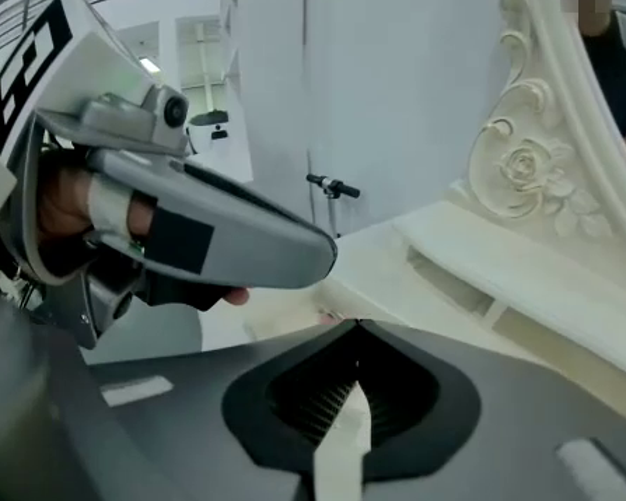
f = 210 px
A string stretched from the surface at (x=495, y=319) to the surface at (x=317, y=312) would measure 23 centimetres.
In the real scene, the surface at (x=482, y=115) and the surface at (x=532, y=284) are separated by 26 centimetres, point to point.
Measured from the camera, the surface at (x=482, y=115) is 21 centimetres away.
